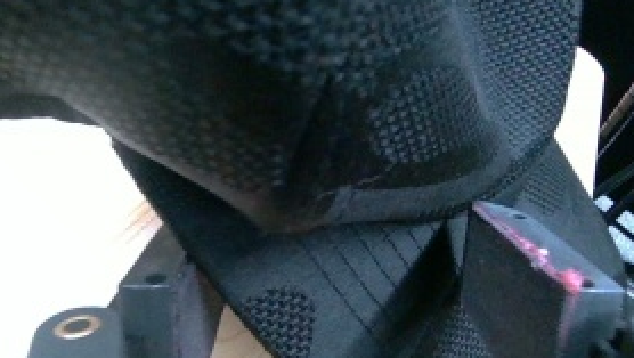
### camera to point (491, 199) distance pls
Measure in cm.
Approximately 13.2cm

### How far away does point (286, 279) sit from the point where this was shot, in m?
Approximately 0.110m

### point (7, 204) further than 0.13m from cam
Yep

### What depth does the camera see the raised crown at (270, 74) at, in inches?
Approximately 2.6in

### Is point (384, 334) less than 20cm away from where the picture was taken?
Yep

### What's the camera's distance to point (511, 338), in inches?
Approximately 3.4in

